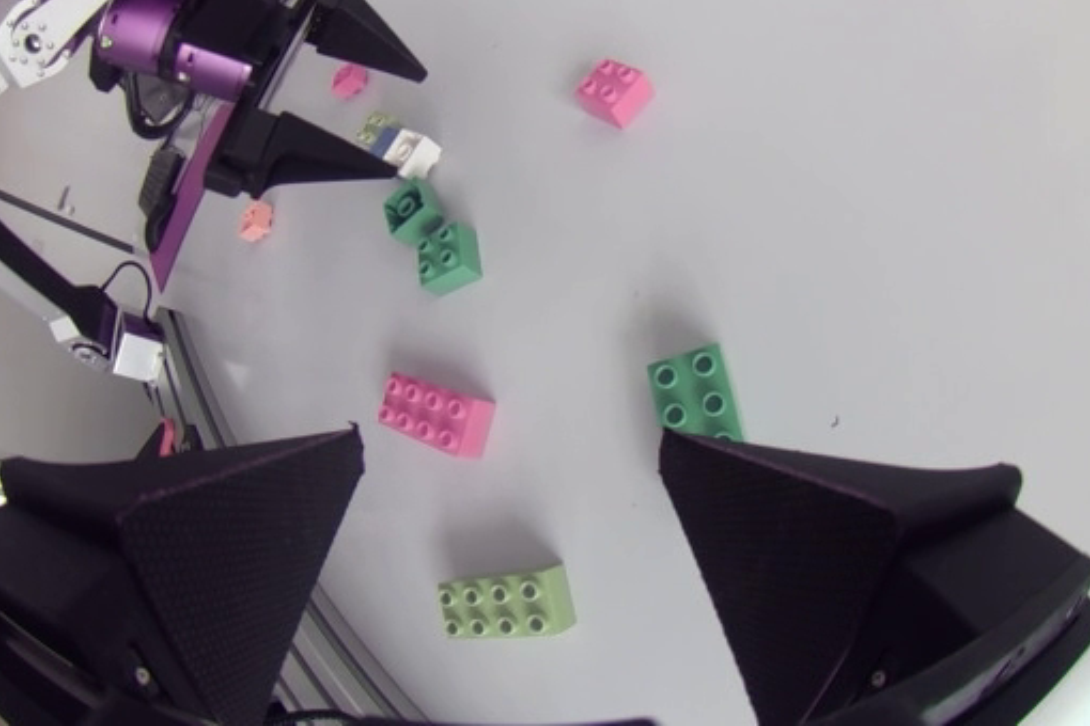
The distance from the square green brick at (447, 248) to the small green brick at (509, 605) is 7 inches.
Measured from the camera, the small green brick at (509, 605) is 8 inches away.
